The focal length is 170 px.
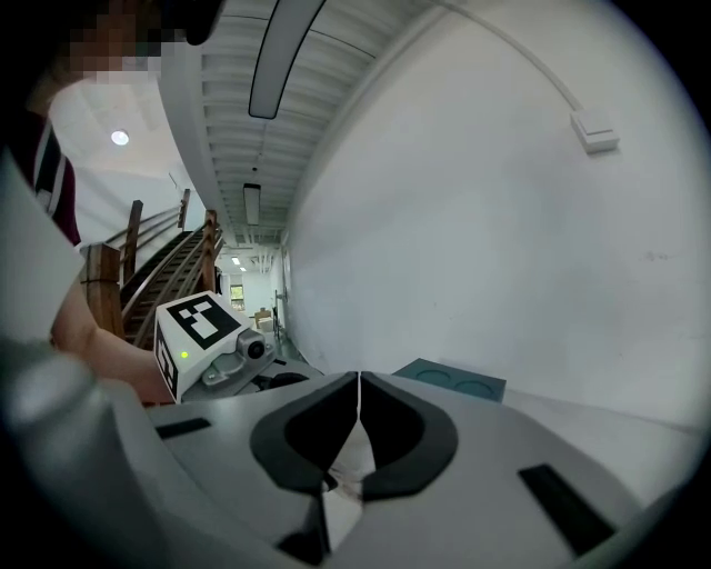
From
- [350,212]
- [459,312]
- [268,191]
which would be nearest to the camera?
[459,312]

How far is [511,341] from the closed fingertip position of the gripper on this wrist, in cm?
43.6

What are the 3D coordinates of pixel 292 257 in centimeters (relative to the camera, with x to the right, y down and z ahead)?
(-95.0, -42.7, 233.3)

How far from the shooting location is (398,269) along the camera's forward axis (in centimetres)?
63.3

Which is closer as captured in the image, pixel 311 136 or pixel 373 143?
pixel 373 143

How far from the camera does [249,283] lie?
13.308ft

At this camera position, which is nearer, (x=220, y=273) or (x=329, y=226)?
(x=329, y=226)

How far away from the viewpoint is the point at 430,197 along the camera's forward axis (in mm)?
483

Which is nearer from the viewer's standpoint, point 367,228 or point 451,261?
point 451,261

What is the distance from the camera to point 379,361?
0.762m

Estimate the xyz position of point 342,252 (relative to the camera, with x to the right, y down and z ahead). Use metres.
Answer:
(-0.094, -0.207, 1.012)

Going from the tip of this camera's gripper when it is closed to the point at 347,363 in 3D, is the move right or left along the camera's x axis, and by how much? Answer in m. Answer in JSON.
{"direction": "left", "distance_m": 0.066}

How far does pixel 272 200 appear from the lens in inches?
91.39

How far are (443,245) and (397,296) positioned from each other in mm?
265

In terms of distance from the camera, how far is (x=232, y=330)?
5.15 inches

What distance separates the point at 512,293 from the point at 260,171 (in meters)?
2.499

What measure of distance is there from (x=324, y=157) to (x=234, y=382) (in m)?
1.629

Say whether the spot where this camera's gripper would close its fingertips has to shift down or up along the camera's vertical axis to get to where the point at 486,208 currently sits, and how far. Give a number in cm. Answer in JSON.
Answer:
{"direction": "up", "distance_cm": 25.3}

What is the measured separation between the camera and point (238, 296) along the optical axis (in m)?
3.888

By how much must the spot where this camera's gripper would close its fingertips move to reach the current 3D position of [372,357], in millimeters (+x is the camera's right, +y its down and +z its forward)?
(80, 303, 701)

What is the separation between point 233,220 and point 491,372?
3905 mm

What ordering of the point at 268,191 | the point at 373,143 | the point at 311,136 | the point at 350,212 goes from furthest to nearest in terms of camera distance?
the point at 268,191 → the point at 311,136 → the point at 350,212 → the point at 373,143

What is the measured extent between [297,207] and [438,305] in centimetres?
221.3

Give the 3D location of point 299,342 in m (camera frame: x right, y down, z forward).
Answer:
(-0.879, 0.843, 2.375)

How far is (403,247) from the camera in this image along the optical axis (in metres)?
0.603

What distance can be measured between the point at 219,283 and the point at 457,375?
3833 millimetres

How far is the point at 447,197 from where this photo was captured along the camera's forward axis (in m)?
0.435
